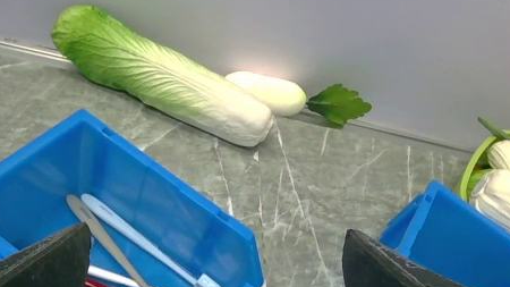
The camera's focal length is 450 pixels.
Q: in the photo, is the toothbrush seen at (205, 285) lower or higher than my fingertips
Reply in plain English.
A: In the photo, the toothbrush seen at (205, 285) appears lower than the fingertips.
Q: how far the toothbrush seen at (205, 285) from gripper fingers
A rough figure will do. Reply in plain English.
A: 12 in away.
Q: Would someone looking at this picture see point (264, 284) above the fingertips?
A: No.
